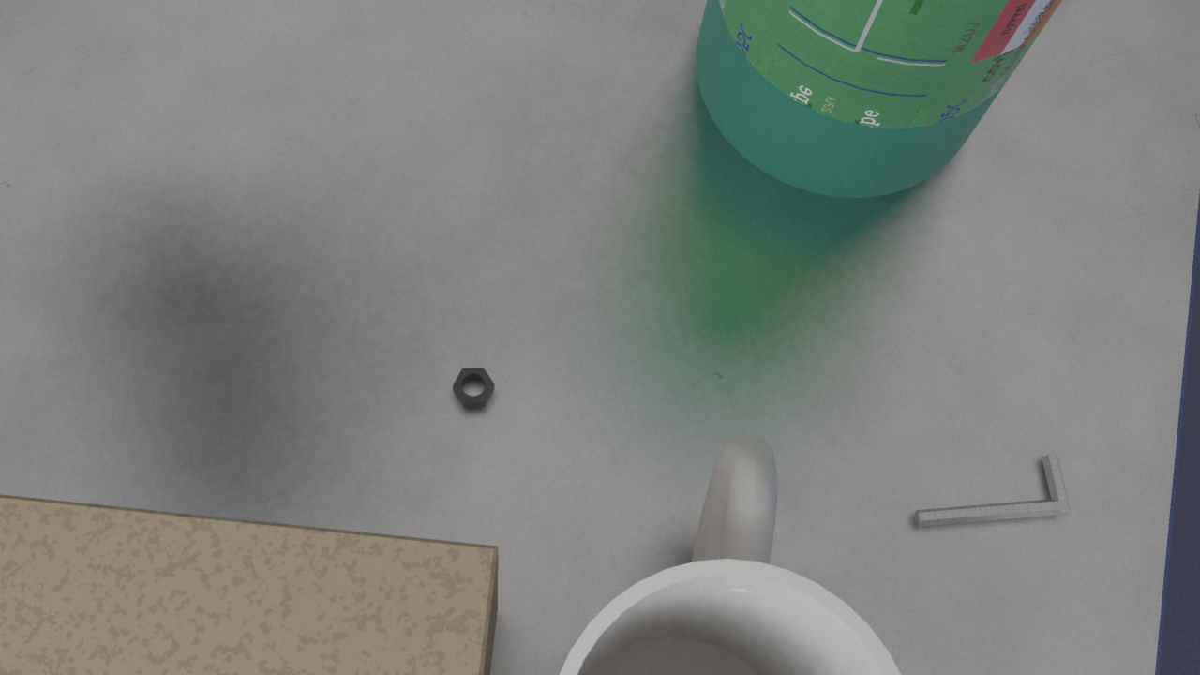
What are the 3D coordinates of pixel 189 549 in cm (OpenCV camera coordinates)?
(-7.9, 4.1, 24.8)

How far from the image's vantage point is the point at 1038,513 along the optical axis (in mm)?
343

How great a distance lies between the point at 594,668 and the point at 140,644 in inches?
4.64

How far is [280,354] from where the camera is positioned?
34.6cm

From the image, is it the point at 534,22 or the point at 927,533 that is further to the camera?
the point at 534,22

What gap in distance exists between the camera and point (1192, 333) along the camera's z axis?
113.8 cm

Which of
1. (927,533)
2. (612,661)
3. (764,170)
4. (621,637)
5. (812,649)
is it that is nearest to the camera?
(812,649)

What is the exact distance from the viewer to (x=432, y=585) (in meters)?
0.249

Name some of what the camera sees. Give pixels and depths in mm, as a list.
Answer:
- hex key (1005, 508): 342 mm
- nut (470, 376): 345 mm

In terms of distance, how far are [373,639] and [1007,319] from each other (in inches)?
8.26

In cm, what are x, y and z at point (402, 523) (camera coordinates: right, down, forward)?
(-5.1, 4.8, 33.3)

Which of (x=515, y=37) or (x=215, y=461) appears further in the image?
(x=515, y=37)

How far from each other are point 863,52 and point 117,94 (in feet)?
0.693

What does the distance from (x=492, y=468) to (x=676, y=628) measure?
6.6 centimetres

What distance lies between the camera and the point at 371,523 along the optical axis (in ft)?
1.089

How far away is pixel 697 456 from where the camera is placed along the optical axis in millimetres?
345

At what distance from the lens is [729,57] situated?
35.3 centimetres

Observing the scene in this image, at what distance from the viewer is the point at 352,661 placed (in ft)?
0.796
